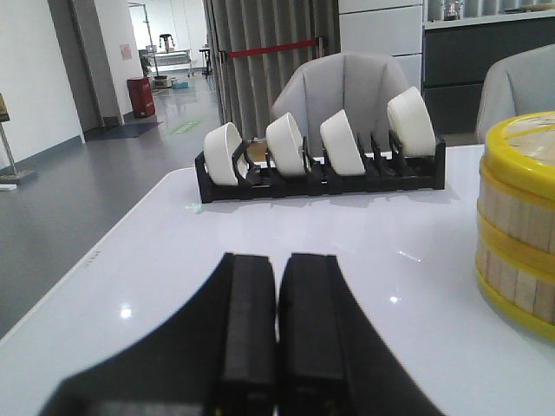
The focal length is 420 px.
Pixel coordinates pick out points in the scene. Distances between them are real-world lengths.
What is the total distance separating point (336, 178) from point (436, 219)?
0.581ft

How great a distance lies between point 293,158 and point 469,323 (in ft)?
1.28

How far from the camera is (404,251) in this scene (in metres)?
0.51

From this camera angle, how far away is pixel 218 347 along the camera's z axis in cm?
7.6

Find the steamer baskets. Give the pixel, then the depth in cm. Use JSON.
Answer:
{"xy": [518, 227], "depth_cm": 35.7}

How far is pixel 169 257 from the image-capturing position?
55.6 centimetres

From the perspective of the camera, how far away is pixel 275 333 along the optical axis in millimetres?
86

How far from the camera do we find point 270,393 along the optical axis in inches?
2.80

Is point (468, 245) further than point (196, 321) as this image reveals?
Yes

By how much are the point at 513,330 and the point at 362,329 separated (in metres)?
0.35

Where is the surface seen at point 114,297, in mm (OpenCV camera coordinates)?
(-184, 122, 480)

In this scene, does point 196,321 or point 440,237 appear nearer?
point 196,321

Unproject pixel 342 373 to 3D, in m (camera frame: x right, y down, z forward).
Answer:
(0.011, 0.031, 0.071)

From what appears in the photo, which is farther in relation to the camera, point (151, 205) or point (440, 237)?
point (151, 205)

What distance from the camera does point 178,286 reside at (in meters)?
0.49

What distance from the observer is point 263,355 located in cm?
7.7

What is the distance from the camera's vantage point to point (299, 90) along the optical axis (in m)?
1.56

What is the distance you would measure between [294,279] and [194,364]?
0.120 feet
